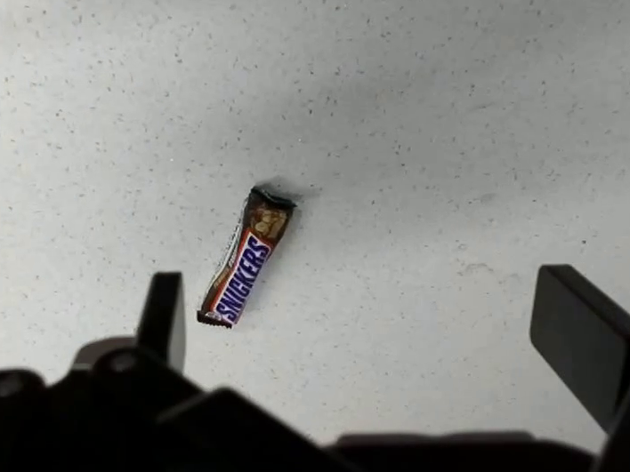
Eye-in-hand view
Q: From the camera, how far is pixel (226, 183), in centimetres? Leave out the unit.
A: 44.5
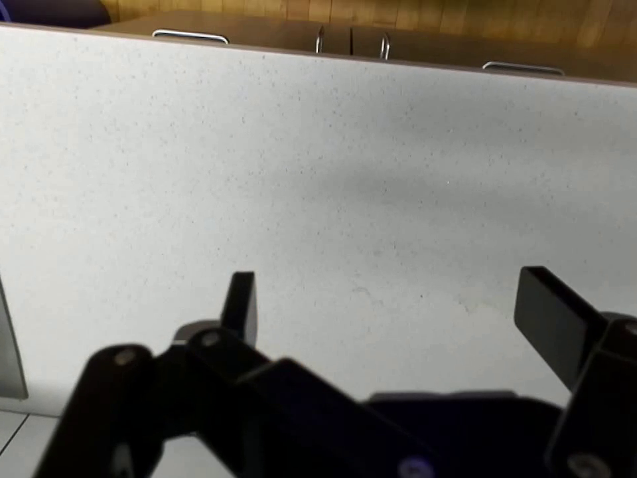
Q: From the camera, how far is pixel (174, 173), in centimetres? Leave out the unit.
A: 59.6
